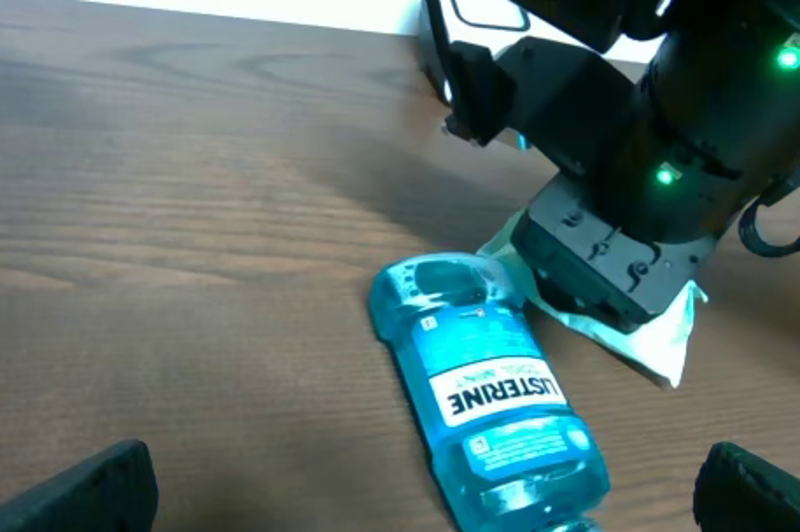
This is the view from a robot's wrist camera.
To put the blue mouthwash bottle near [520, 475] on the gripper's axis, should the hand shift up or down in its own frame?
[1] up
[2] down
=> 2
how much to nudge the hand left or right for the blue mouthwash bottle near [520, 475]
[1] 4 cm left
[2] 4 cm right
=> 2
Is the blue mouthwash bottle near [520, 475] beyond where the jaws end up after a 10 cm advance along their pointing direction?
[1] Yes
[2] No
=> 2
